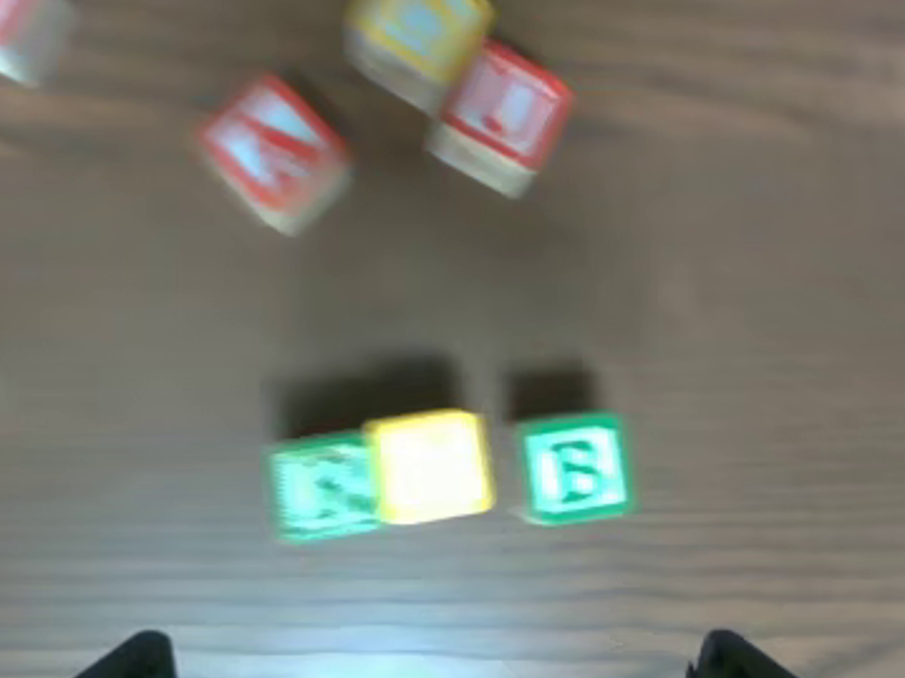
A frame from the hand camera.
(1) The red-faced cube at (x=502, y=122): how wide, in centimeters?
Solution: 3.2 cm
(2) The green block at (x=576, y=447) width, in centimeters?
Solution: 3.0 cm
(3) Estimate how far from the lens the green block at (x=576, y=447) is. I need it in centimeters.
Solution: 24.4 cm
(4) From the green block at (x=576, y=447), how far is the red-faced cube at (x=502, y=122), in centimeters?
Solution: 9.9 cm
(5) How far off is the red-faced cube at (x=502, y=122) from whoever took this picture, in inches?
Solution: 9.6 in
